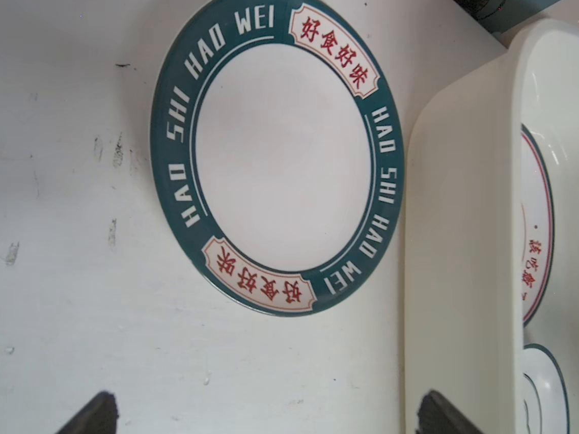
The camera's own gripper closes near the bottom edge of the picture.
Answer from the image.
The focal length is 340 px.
To be level with the teal lettered plate at (276, 141), the gripper must still advance 14.5 cm.
To face the teal lettered plate at (276, 141) head-on, the arm should shift in its camera frame up.
To be in line with the teal lettered plate at (276, 141), the fingertips should slide 0.9 cm right.
